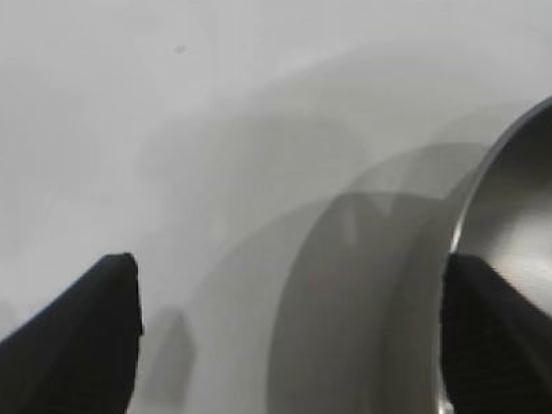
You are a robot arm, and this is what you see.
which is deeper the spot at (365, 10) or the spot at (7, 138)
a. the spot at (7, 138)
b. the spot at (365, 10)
b
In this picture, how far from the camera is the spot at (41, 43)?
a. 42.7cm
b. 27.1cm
b
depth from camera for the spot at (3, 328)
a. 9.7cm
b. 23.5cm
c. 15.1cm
b
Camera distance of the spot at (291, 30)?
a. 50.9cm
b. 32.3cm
b
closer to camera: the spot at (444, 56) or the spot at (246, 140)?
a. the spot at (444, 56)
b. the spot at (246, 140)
b
